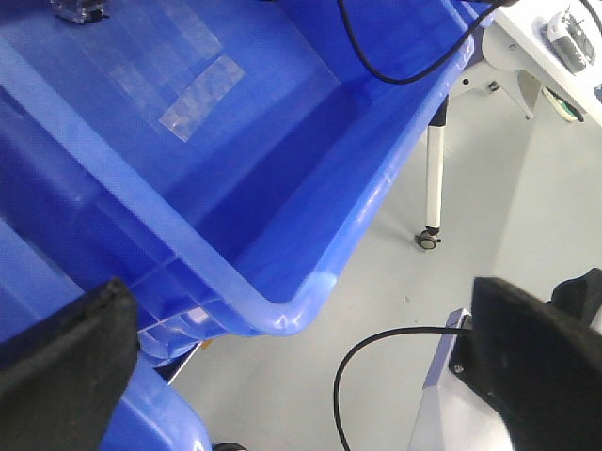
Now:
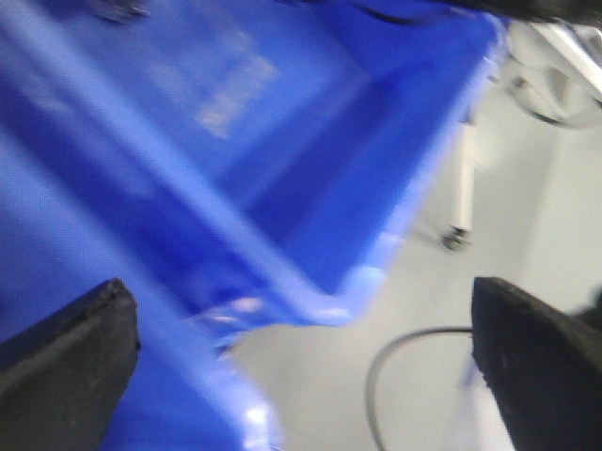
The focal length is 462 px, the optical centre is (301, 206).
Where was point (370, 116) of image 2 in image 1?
[338, 119]
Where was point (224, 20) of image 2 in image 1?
[189, 19]
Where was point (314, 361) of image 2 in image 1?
[288, 361]
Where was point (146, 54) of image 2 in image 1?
[105, 54]
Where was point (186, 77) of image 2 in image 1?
[148, 77]
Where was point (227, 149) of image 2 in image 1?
[190, 152]
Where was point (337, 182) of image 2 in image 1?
[303, 185]
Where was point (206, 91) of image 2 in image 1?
[169, 92]
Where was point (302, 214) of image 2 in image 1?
[267, 218]
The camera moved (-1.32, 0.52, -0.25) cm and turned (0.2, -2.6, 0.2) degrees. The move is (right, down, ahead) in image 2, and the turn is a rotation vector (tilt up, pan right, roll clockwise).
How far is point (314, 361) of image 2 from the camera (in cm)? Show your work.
In image 1: (288, 361)
Lens distortion: small
Corrected for the turn = (288, 361) rotated by (-0.2, 2.6, -0.2) degrees = (310, 363)
Shift in x = 310 - 314 = -4 px, too small to triangulate
Depth: about 136.0 cm
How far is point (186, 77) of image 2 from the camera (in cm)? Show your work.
In image 1: (148, 77)
Lens distortion: small
Corrected for the turn = (148, 77) rotated by (-0.2, 2.6, -0.2) degrees = (171, 81)
Shift in x = 171 - 186 = -15 px
Pixels from centre = 171 - 301 = -130 px
Depth = (focal length * move right - pixels from centre * move ahead) / shift = (462 * (-1.32) - (-130) * (-0.25)) / (-15) = (-609.84 - 32.5) / (-15) = -642.34 / (-15) = 42.8 cm
